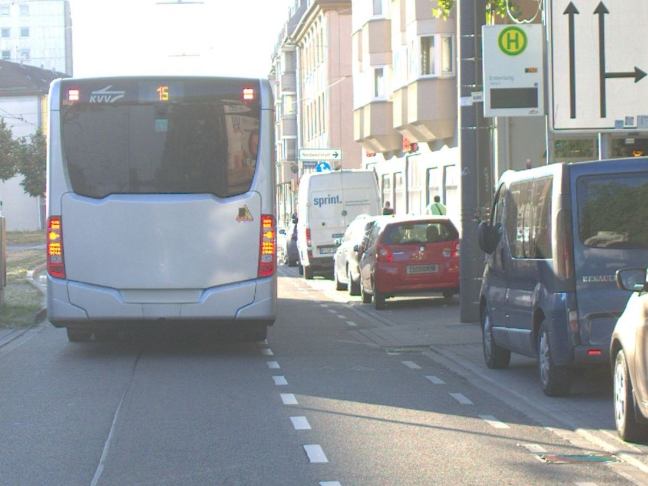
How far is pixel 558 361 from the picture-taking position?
1691 cm

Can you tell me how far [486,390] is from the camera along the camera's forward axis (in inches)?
718

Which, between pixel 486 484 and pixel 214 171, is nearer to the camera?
pixel 486 484

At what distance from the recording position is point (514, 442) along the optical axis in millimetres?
13952

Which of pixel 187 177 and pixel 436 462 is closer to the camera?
pixel 436 462

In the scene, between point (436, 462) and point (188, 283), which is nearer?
point (436, 462)

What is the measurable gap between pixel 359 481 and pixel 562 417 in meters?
4.29

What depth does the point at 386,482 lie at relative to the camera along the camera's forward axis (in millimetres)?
11761

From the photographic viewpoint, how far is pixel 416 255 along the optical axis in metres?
32.4

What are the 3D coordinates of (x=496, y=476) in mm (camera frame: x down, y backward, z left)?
(1375, -12008, -1018)

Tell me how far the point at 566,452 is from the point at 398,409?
3112mm

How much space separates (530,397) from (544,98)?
6.49m

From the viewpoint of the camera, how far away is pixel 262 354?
22653mm

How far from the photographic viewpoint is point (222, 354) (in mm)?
22691

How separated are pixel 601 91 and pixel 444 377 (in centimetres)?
443

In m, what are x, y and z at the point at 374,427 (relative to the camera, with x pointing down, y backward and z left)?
(1.36, -15.00, -0.37)

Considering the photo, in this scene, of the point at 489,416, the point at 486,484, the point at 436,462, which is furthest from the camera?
the point at 489,416

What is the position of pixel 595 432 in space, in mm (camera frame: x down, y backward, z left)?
(1335, -14465, -1924)

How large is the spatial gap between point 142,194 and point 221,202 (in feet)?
3.02

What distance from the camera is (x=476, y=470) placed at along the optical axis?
12.4 metres

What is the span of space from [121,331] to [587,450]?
456 inches

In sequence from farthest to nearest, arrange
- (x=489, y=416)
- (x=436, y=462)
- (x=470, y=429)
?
(x=489, y=416) > (x=470, y=429) > (x=436, y=462)

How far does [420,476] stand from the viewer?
1220 cm
